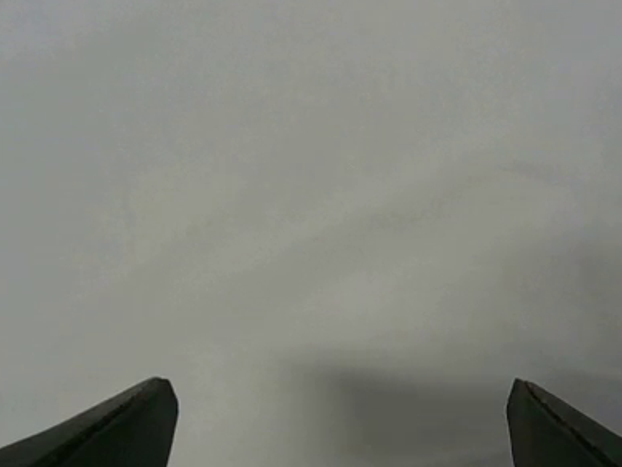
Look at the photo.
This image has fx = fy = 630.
the white t-shirt near column 339, row 181 from gripper fingertips (inches): 3.2
